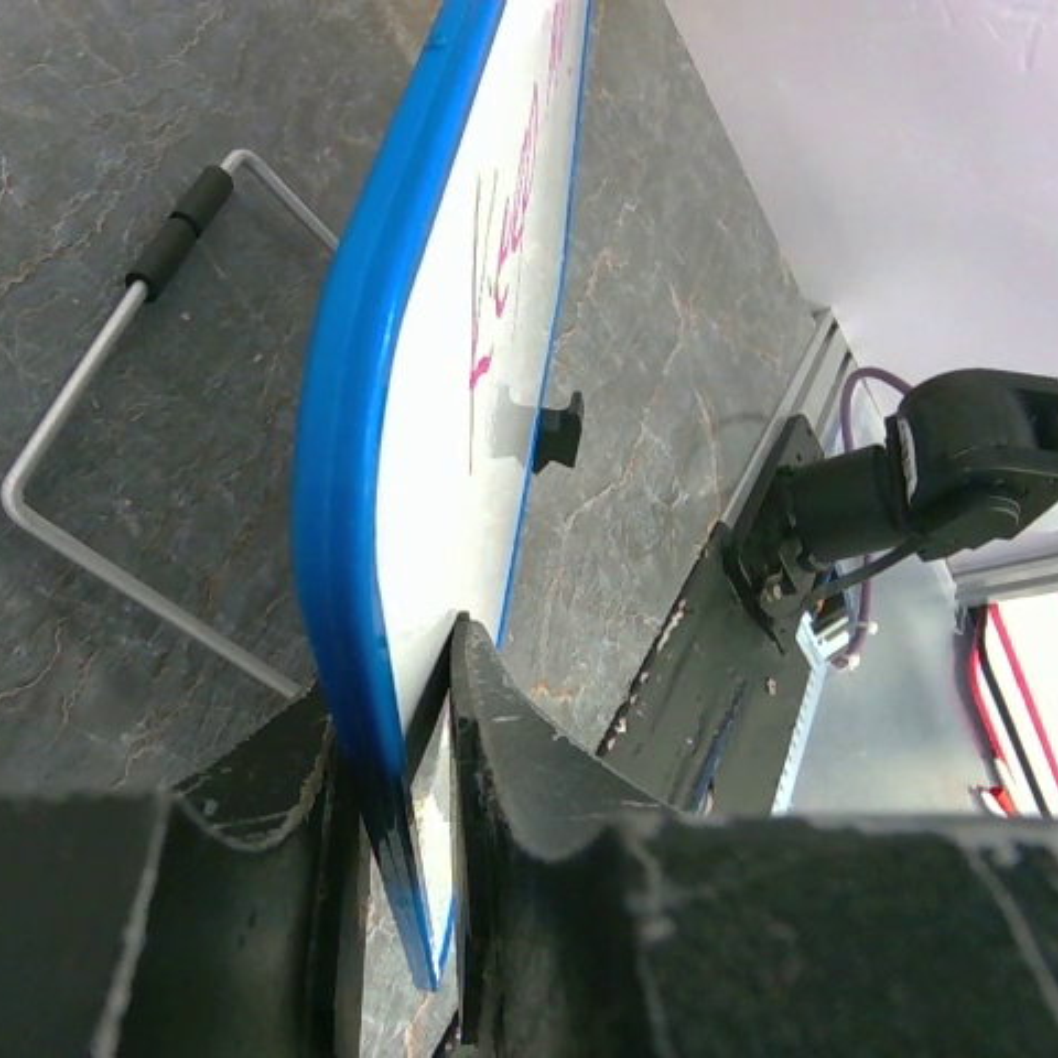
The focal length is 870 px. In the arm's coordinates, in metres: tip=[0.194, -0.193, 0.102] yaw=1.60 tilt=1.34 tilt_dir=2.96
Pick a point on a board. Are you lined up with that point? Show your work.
Board: at (463, 142)
Going straight down, the gripper lands at: (153, 720)
Error right in the image ≈ -0.052 m (as if seen from straight overhead; perspective puts the point's pixel right of the landing spot)
Error up in the image ≈ 0.025 m
Image right, in the arm's axes = (cos(yaw), sin(yaw)) = (cos(1.60), sin(1.60)) = (-0.029, 1.000)
Image up, in the arm's axes = (-sin(yaw), cos(yaw)) = (-1.000, -0.029)
Move = error right * image right + error up * image up = -0.052 * (-0.029, 1.000) + 0.025 * (-1.000, -0.029) = (-0.023, -0.053) m
Goal = tip + move = (0.194, -0.193) + (-0.023, -0.053) = (0.171, -0.246) m
Length of the move = sqrt((-0.023)^2 + (-0.053)^2) = 0.058 m
Lined up (within 0.02 m)? 0.058 >= 0.02, so no
